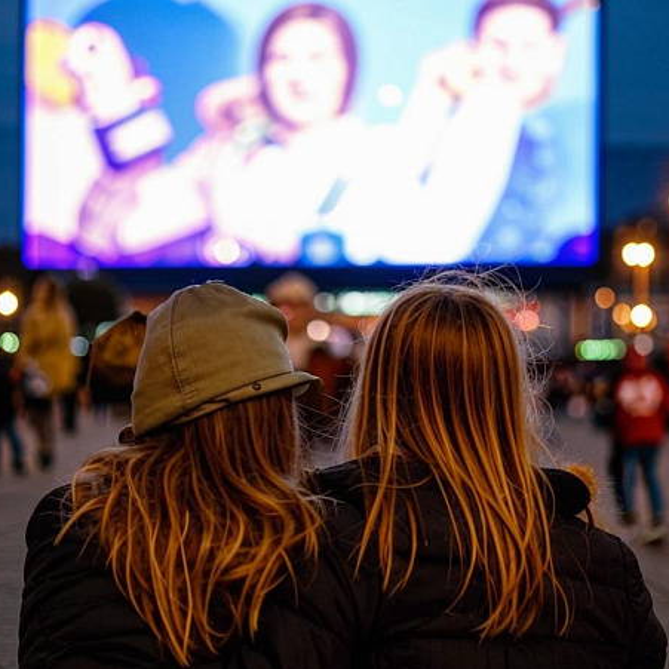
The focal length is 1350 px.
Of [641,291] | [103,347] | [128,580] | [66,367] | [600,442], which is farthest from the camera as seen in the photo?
[641,291]

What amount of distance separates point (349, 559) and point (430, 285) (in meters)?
0.55

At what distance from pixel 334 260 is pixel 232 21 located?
18.1 ft

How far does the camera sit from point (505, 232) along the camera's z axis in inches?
1105

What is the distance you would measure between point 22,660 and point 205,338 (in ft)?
1.88

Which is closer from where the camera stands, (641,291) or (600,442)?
(600,442)

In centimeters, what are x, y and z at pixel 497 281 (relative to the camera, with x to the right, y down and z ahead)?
(34, -11, 281)

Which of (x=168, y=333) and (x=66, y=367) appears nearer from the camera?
(x=168, y=333)

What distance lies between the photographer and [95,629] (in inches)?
78.5

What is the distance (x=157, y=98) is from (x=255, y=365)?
2697 centimetres

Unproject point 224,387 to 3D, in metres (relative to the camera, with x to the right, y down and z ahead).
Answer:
(-0.17, 0.08, 2.13)

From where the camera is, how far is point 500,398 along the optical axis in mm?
2186

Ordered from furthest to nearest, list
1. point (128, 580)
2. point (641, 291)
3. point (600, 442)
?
point (641, 291) → point (600, 442) → point (128, 580)

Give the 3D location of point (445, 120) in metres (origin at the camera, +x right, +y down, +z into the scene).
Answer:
(2.27, -4.35, 27.69)

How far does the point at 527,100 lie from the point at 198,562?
26871 millimetres

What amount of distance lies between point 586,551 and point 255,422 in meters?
0.57

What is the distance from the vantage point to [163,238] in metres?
28.4

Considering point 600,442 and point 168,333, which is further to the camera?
point 600,442

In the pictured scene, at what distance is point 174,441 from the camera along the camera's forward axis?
2.20 m

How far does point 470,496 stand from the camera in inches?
83.9

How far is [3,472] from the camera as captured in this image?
621 inches

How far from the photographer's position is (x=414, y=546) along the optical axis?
2046mm

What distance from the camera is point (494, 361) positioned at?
218cm
